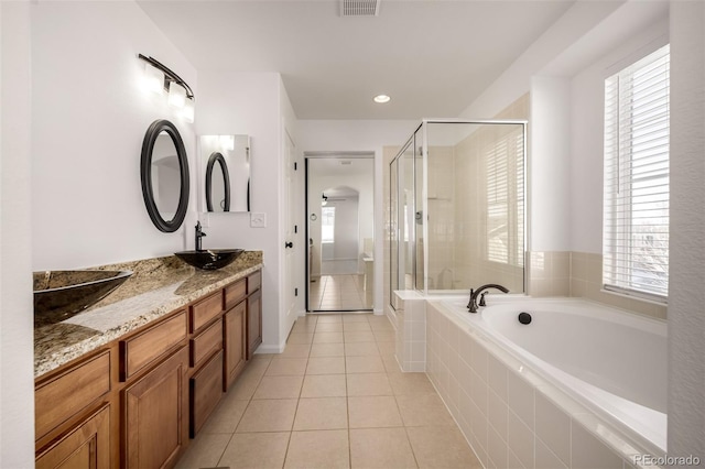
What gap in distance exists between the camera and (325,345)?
9.10ft

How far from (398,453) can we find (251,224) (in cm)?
197

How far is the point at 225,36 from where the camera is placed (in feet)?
6.79

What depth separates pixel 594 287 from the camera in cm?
199

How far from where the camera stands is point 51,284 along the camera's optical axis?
42.6 inches

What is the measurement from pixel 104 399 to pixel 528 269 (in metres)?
2.52

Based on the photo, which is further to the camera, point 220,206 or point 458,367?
point 220,206

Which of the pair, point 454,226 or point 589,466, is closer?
point 589,466

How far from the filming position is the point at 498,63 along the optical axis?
2.39 m

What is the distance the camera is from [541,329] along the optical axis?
1959 mm

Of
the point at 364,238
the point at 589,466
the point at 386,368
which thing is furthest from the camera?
the point at 364,238

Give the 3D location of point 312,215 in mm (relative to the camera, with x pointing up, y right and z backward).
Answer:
(361, -753, -5484)

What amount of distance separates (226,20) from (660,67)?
2.53 metres

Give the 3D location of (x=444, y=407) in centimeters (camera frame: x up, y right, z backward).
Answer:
(-106, 56, -179)

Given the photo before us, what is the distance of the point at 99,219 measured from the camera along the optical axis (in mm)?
1504

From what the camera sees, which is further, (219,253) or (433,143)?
(433,143)

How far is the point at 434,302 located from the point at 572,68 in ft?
6.25

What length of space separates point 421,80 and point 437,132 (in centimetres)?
57

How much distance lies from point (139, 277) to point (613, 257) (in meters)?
2.92

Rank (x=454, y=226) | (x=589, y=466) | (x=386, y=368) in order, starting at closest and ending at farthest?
(x=589, y=466), (x=386, y=368), (x=454, y=226)

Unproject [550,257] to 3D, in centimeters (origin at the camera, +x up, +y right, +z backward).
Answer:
(-17, 149, -221)

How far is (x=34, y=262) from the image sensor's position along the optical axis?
1201mm

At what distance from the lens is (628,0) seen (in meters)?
1.45
